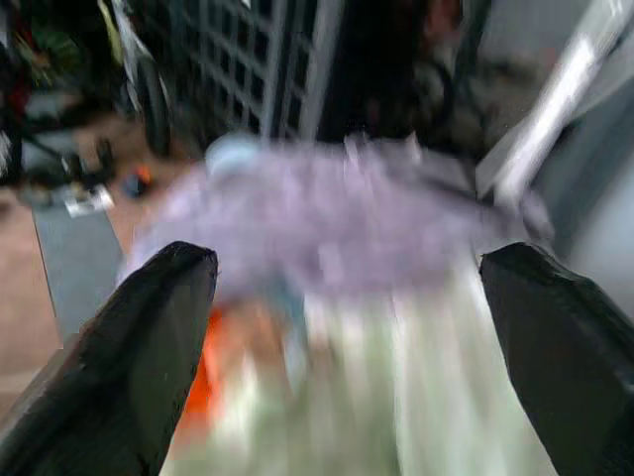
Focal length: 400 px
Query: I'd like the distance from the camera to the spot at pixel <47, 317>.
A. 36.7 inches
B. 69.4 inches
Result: A
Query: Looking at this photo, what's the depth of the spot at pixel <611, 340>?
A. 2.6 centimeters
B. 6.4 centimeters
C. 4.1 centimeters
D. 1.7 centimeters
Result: B
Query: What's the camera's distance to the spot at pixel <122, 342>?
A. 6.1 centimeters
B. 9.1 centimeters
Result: A
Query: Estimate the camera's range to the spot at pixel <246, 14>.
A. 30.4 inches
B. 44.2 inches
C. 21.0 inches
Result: B
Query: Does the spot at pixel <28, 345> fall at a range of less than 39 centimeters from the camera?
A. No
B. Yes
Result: A
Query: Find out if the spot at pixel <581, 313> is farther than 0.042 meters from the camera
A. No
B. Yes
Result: B
